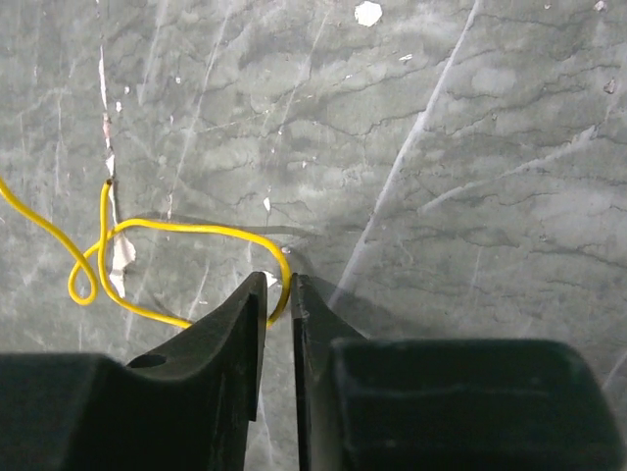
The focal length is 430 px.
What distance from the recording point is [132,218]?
7.33 inches

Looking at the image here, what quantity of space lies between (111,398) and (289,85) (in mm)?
120

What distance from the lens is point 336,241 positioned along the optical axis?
0.470 feet

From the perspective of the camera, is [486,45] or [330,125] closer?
[486,45]

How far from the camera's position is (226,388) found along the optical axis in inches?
2.88

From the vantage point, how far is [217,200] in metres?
0.163

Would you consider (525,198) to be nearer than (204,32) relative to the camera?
Yes

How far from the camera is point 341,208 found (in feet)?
0.458

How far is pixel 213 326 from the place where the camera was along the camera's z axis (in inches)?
3.92

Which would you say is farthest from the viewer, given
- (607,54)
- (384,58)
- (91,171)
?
(91,171)

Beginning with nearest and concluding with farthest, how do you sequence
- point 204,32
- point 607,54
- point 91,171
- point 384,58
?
point 607,54 → point 384,58 → point 204,32 → point 91,171

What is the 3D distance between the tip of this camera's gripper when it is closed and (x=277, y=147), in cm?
4.8

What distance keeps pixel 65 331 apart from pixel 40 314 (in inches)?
0.91

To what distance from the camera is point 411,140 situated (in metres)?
0.124

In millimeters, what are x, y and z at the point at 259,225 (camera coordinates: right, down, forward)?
(-20, -4, 156)

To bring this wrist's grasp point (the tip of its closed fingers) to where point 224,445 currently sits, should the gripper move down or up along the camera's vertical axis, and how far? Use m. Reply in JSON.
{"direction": "down", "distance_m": 0.018}

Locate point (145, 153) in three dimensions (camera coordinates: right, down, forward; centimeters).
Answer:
(-7.0, -3.4, 17.4)

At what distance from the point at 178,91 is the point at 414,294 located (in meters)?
0.113

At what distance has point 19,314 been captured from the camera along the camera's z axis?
25.7 cm

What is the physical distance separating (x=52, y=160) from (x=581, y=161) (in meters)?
0.220

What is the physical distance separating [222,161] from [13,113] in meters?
0.138

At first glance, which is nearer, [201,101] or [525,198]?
[525,198]

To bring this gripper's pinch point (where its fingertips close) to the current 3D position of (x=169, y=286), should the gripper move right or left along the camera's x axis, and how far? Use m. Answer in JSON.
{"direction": "left", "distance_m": 0.052}

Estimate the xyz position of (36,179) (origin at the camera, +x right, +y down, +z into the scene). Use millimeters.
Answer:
(-145, -30, 215)

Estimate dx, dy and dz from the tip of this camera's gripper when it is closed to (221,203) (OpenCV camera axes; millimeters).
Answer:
(-23, -30, 13)

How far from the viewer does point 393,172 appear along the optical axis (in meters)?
0.129
